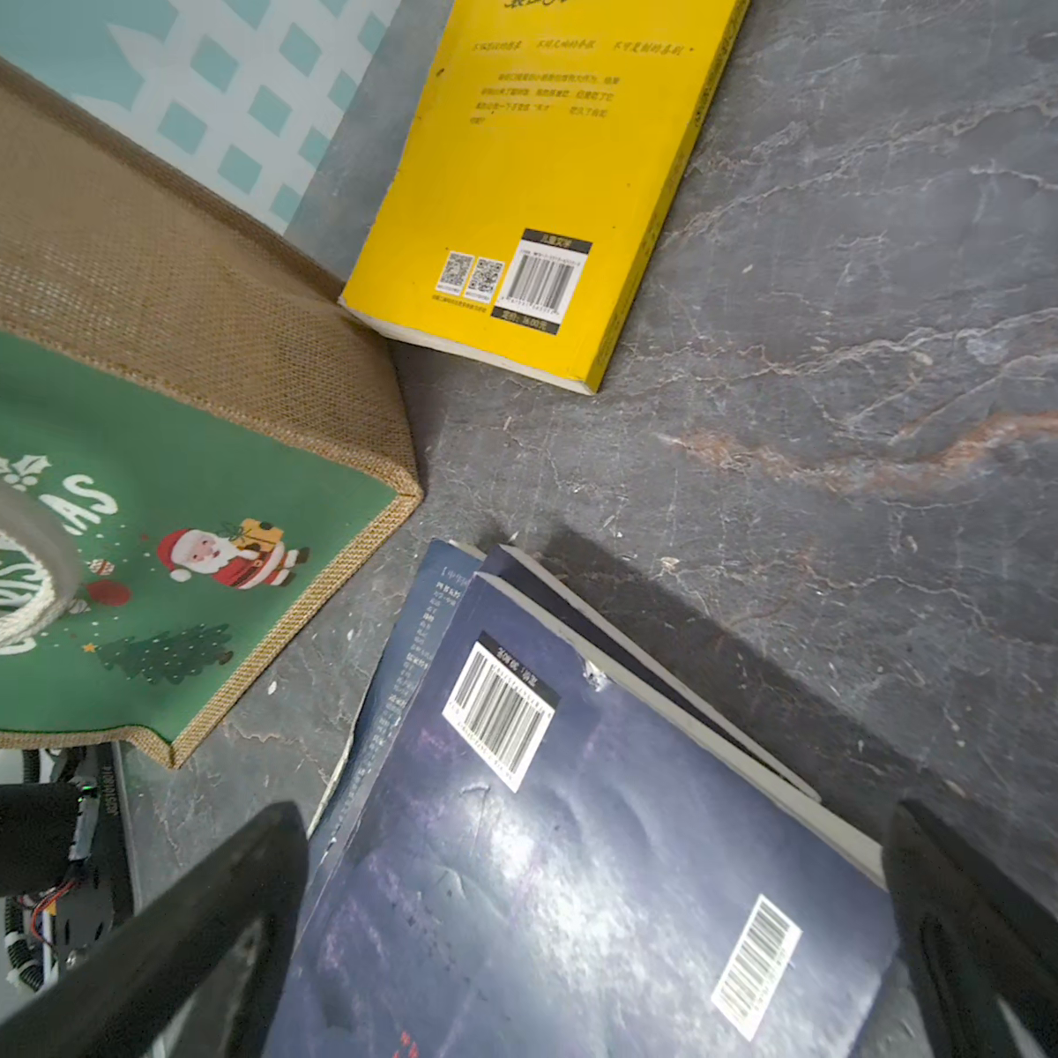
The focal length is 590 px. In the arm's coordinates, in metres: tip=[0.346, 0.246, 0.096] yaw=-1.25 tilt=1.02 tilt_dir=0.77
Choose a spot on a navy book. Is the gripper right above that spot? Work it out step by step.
Navy book: at (584, 890)
Spot straight below the gripper: (729, 834)
Offset right in the image ≈ -0.040 m
Offset up in the image ≈ -0.014 m
Image right, in the arm's axes = (cos(yaw), sin(yaw)) = (cos(-1.25), sin(-1.25)) = (0.315, -0.949)
Image up, in the arm's axes = (-sin(yaw), cos(yaw)) = (0.949, 0.315)
Move = offset right × image right + offset up × image up = -0.040 × (0.315, -0.949) + (-0.014) × (0.949, 0.315) = (-0.026, 0.034) m
Goal = tip + move = (0.346, 0.246) + (-0.026, 0.034) = (0.320, 0.280) m
Distance to move = √((-0.026)² + 0.034²) = 0.043 m
Lined up (within 0.02 m)? 0.043 ≥ 0.02, so no
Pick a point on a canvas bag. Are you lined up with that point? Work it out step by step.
Canvas bag: at (26, 306)
Spot straight below the gripper: (729, 834)
Offset right in the image ≈ -0.179 m
Offset up in the image ≈ 0.140 m
Image right, in the arm's axes = (cos(yaw), sin(yaw)) = (cos(-1.25), sin(-1.25)) = (0.315, -0.949)
Image up, in the arm's axes = (-sin(yaw), cos(yaw)) = (0.949, 0.315)
Move = offset right × image right + offset up × image up = -0.179 × (0.315, -0.949) + 0.140 × (0.949, 0.315) = (0.076, 0.214) m
Goal = tip + move = (0.346, 0.246) + (0.076, 0.214) = (0.422, 0.460) m
Distance to move = √(0.076² + 0.214²) = 0.227 m
Lined up (within 0.02 m)? 0.227 ≥ 0.02, so no
